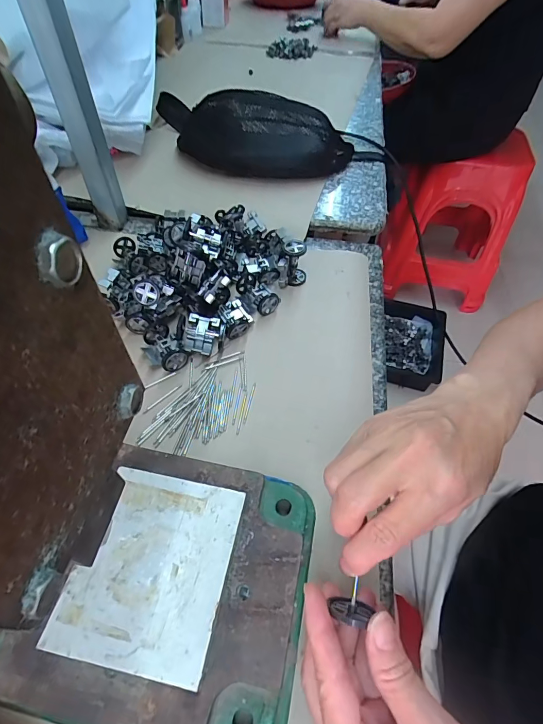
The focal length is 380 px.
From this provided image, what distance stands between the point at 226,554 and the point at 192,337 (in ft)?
0.712

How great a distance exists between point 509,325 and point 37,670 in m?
0.414

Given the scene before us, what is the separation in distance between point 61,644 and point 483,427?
0.269m

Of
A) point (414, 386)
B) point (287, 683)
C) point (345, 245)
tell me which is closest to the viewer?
point (287, 683)

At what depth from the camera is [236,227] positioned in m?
0.480

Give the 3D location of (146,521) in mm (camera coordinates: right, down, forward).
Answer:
(-83, 105, 251)

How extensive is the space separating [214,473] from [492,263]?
133.4 cm

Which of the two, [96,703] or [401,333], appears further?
[401,333]

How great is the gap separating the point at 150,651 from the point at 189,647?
0.021 metres

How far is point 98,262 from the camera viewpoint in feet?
1.684

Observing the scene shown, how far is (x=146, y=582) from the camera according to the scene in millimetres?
230

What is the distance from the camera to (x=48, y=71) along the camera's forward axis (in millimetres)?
385

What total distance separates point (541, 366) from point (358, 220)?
30.9cm

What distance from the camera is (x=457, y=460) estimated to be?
0.638 ft

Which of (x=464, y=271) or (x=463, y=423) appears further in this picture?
(x=464, y=271)

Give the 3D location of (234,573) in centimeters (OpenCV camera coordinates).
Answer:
(-2.4, 13.5, 24.4)

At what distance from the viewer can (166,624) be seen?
0.713 feet

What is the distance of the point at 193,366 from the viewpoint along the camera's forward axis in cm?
39.0

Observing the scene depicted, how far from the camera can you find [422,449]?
0.193m

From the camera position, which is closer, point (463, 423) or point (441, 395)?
point (463, 423)

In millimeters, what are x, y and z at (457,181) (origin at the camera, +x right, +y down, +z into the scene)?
(533, -518, 1093)

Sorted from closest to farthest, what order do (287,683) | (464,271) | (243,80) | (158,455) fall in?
(287,683) < (158,455) < (243,80) < (464,271)

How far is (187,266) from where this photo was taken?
1.338ft
